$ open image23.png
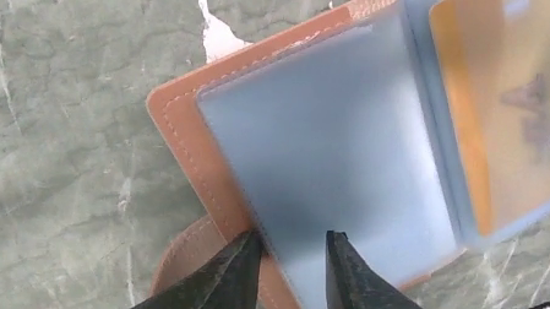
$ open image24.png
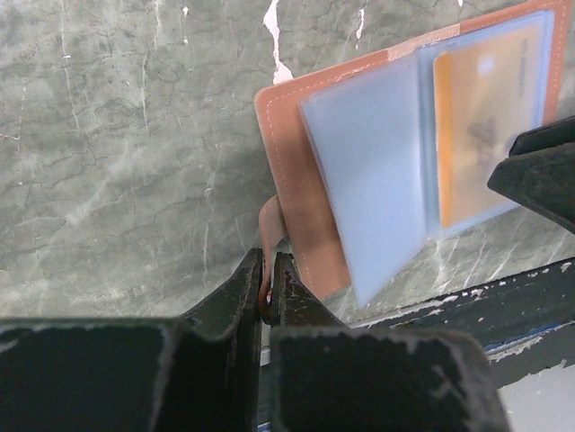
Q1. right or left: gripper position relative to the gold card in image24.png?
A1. left

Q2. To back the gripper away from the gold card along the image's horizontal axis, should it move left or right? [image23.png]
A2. left

